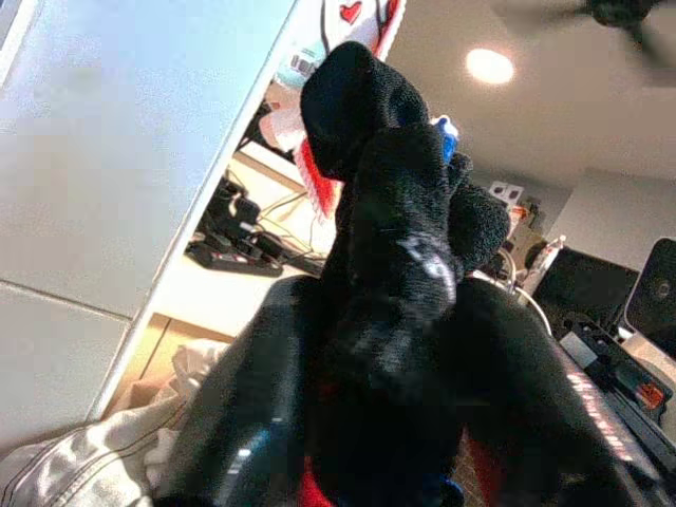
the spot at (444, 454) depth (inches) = 2.8
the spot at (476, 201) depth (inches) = 4.1
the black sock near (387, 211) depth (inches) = 3.1
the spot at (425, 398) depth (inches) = 2.7
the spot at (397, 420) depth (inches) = 2.7
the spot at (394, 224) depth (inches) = 3.0
